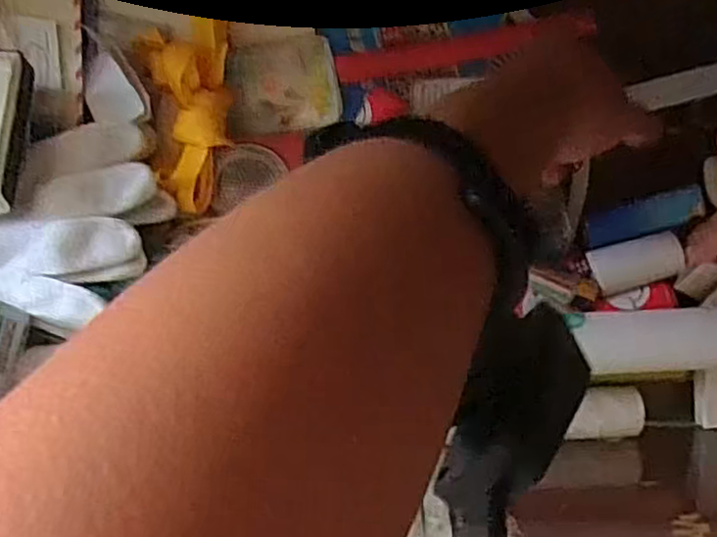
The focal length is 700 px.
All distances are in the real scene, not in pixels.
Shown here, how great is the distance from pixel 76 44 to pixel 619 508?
19.21 inches

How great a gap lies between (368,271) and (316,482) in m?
0.046

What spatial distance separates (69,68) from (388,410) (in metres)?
0.367

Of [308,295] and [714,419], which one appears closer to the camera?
[308,295]

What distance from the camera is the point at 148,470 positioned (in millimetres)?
93

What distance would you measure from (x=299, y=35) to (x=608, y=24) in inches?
7.84

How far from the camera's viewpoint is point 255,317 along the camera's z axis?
115 mm

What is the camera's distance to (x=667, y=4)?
0.447 metres

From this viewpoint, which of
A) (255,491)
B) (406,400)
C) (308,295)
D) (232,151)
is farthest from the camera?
(232,151)

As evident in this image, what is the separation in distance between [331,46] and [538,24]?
5.28 inches

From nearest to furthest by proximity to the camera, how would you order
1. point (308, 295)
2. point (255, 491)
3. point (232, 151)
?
point (255, 491)
point (308, 295)
point (232, 151)

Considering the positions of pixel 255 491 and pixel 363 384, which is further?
pixel 363 384

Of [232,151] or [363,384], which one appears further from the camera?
[232,151]

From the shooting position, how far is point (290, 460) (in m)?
0.117

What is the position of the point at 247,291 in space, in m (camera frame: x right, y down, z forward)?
(-0.019, 0.004, 0.118)

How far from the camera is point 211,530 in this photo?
96 mm

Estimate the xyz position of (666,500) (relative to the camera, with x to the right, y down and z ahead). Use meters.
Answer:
(0.225, 0.170, 0.510)

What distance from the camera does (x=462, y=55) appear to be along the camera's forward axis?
458 mm

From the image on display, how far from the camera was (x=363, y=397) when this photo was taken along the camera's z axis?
0.467 ft

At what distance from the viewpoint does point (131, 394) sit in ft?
0.320

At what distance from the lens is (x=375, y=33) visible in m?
0.453

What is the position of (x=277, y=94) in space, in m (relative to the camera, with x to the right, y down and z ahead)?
(-0.052, -0.113, 0.451)

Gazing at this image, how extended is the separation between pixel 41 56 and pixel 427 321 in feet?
1.190
